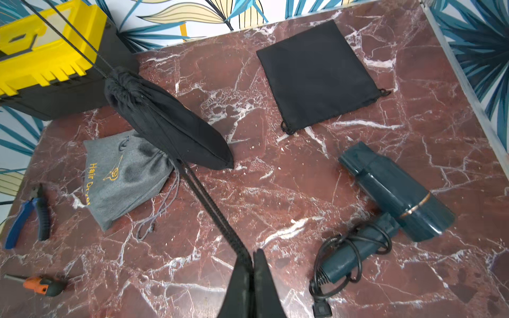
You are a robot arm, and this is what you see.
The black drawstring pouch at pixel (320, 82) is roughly twenty centimetres across.
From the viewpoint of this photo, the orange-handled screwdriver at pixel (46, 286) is thirty-six centimetres away.
